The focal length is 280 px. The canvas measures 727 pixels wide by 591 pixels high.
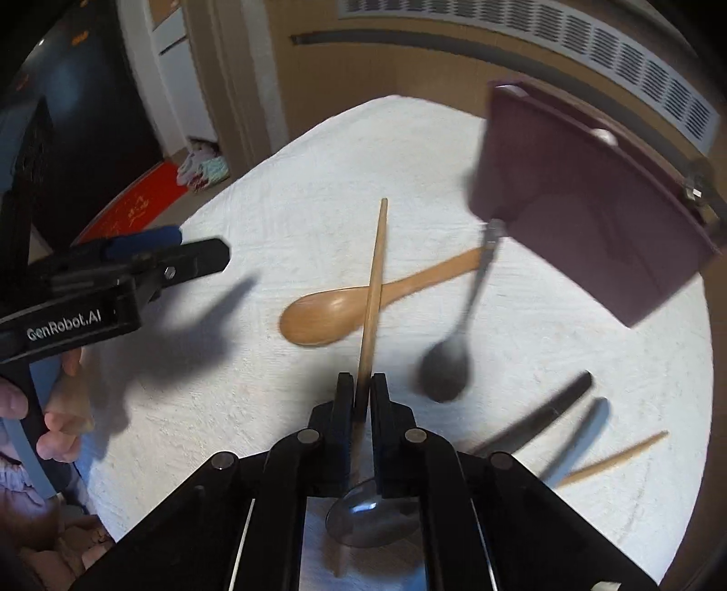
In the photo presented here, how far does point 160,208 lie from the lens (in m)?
1.060

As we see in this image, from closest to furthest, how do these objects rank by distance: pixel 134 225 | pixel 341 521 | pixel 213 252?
pixel 341 521 → pixel 213 252 → pixel 134 225

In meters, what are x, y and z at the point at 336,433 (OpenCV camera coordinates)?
(-0.008, 0.038, 0.079)

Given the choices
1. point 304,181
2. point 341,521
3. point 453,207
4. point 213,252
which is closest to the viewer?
point 341,521

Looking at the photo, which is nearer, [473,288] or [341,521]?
[341,521]

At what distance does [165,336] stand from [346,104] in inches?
20.11

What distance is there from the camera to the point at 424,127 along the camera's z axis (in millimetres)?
273

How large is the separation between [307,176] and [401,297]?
0.146 meters

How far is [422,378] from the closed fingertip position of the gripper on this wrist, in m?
0.030

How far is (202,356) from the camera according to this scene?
0.474 feet

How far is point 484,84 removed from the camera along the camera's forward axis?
26.7 centimetres

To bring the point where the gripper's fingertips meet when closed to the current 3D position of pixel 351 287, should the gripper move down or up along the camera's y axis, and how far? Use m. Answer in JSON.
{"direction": "up", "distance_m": 0.049}

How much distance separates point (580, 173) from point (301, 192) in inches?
7.97

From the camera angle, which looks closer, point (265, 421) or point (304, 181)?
point (265, 421)

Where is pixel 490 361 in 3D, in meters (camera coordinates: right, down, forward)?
(0.069, 0.028, 0.138)

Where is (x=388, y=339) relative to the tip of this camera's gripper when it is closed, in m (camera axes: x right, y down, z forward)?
(0.013, -0.020, 0.018)

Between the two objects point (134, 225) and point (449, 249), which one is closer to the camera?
point (449, 249)

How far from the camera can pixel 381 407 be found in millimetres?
93

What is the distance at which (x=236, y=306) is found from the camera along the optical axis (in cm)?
16.1

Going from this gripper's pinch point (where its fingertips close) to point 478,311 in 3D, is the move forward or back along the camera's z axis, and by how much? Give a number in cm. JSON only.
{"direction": "forward", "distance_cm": 2.4}

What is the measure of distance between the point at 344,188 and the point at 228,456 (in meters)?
0.204

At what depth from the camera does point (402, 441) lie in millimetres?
75

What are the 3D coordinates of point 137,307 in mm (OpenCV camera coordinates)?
(-74, 0, 71)

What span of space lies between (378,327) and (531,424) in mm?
99

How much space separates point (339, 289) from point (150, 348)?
0.134 metres

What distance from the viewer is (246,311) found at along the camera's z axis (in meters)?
0.158

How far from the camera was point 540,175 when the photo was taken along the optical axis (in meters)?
0.131
